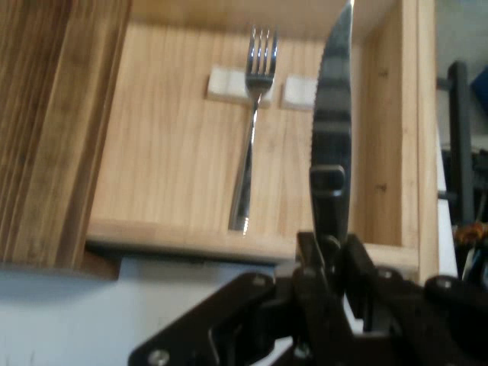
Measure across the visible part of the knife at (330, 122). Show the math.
True span ≈ 1.4 cm
Edge pixels: (312, 122), (350, 123)
Apparent span = √((350 − 312)² + (123 − 122)²) = 38 px
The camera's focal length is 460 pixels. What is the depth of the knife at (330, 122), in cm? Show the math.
Depth = focal length × true span / apparent span = 460 × 1.4 / 38 = 16.9 cm
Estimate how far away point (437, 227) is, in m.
0.41
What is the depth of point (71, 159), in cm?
39.0
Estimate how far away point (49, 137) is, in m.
0.39
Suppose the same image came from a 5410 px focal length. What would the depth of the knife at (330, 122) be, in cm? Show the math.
Depth = focal length × true span / apparent span = 5410 × 1.4 / 38 = 199.3 cm
